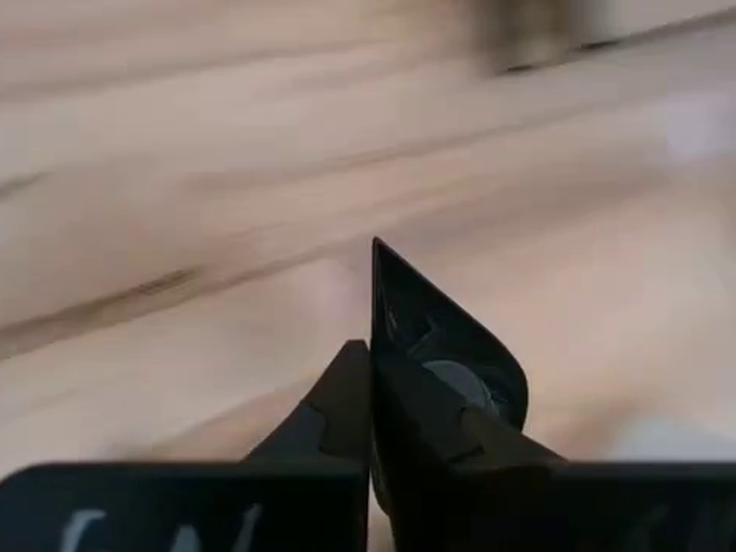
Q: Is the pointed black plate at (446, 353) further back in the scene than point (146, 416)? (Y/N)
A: N
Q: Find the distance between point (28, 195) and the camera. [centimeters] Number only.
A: 13.3
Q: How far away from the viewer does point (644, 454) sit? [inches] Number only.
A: 11.1
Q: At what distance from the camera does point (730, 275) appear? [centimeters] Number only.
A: 32.7
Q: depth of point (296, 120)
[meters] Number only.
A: 0.170
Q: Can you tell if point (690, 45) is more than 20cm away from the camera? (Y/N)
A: Y
